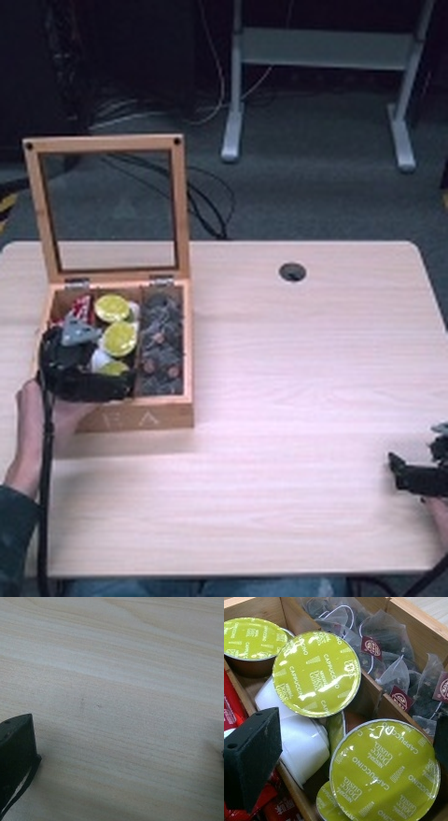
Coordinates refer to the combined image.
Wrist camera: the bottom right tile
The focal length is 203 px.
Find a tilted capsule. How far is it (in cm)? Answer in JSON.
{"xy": [315, 673], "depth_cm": 12.3}
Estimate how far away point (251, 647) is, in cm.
14.8
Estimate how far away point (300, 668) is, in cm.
12.4
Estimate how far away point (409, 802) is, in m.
0.10
